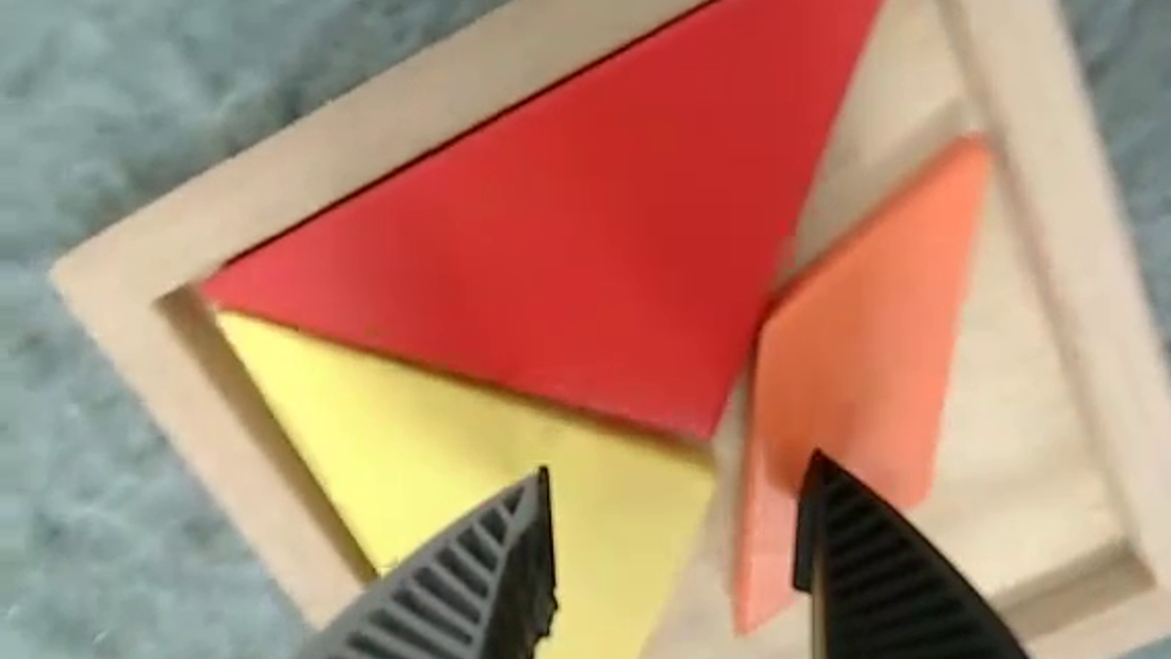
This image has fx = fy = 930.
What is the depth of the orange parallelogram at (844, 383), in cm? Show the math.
Actual span ≈ 2.8 cm
Edges: (753, 367), (944, 401)
Span in pixels = sqrt((944 - 753)^2 + (401 - 367)^2) = 194 px
Distance = focal length * actual span / span in pixels = 930 * 2.8 / 194 = 13.4 cm
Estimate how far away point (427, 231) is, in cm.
11.6
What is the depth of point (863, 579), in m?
0.103
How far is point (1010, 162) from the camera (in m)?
0.116
